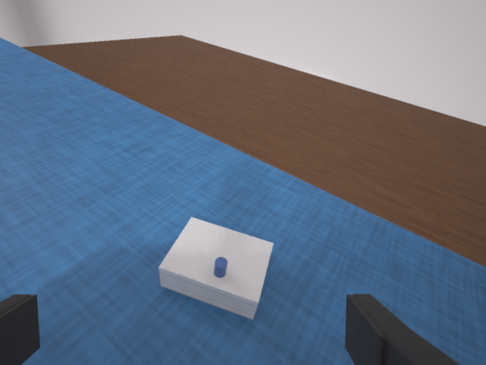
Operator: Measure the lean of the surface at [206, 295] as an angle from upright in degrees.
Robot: 0°.
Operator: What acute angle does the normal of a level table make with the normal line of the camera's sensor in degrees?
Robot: 52°.
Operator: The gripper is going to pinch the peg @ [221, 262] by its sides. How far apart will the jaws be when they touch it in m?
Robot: 0.008 meters.
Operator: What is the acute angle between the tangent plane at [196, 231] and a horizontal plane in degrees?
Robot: 0°.
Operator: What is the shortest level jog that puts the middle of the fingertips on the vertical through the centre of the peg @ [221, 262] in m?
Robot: 0.052 meters.
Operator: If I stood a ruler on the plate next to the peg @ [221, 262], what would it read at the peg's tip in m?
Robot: 0.010 meters.
